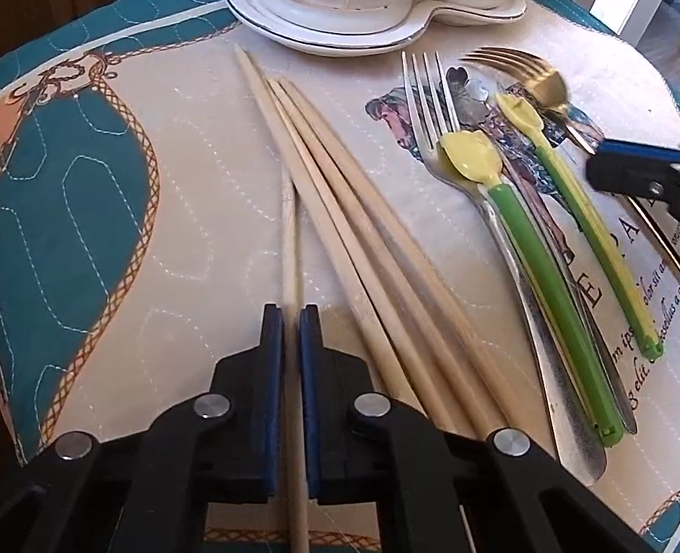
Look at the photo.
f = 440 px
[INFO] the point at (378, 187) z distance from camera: 16.1 centimetres
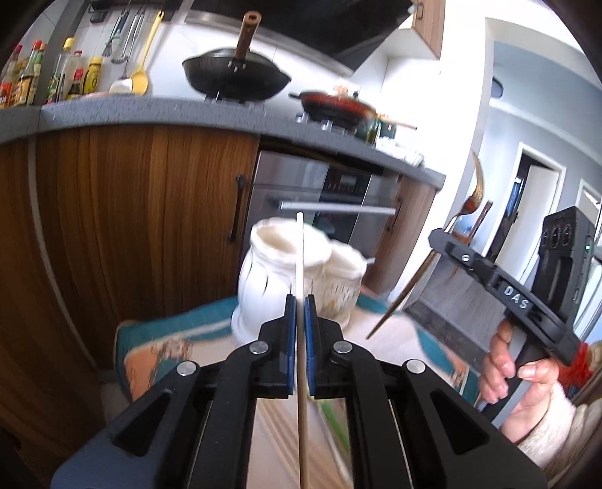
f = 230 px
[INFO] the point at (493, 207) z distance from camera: 255.4 centimetres
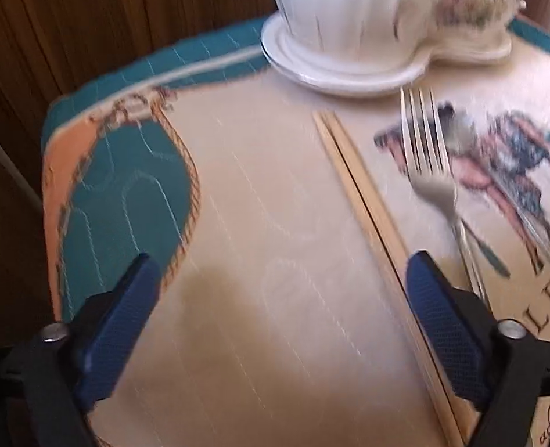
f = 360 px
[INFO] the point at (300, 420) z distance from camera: 11.0 centimetres
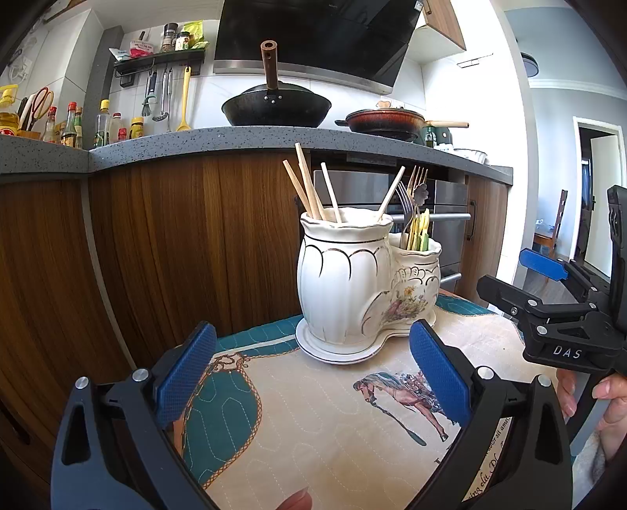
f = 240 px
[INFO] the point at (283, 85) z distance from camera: 56.5 centimetres
